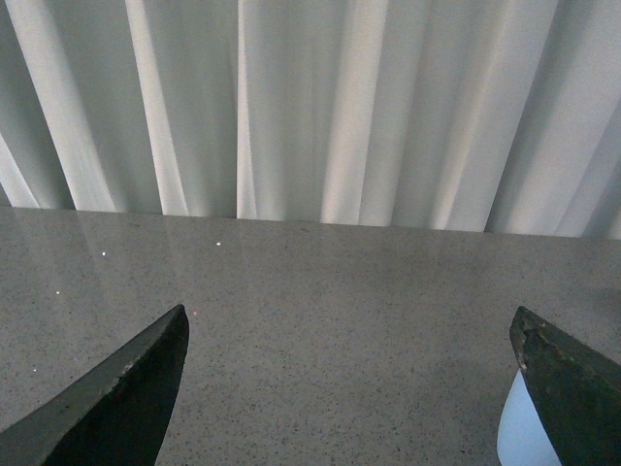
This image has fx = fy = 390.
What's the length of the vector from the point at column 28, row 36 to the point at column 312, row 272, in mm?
about 503 mm
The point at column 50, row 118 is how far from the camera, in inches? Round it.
about 23 in
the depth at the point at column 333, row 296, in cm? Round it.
about 52 cm
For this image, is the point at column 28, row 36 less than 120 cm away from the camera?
yes
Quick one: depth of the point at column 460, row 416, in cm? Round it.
about 37 cm
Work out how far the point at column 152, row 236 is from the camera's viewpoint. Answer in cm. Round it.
about 63 cm
